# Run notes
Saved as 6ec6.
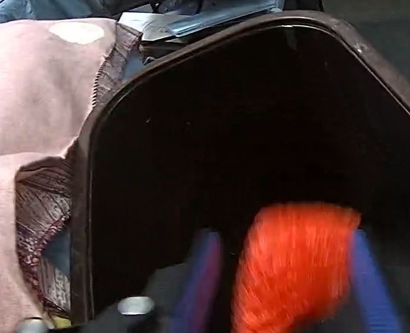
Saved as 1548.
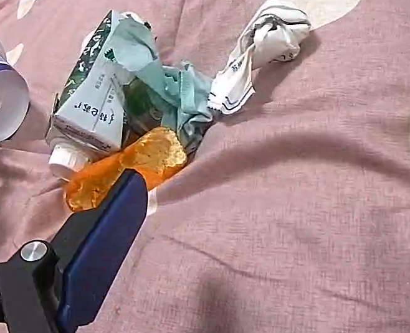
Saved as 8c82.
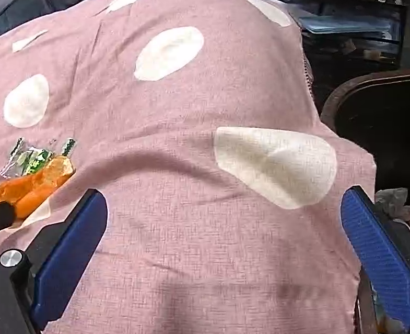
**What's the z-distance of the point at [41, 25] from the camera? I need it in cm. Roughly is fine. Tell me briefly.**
Close to 48 cm.

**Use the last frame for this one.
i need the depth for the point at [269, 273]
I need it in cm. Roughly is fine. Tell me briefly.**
15 cm, roughly.

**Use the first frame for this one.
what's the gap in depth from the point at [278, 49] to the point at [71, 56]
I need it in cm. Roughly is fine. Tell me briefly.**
The point at [71, 56] is farther by 6 cm.

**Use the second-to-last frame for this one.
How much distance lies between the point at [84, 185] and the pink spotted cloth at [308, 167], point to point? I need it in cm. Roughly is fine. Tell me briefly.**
Straight line: 13 cm.

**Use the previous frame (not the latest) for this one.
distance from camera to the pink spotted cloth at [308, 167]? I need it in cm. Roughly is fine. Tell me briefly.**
Close to 16 cm.

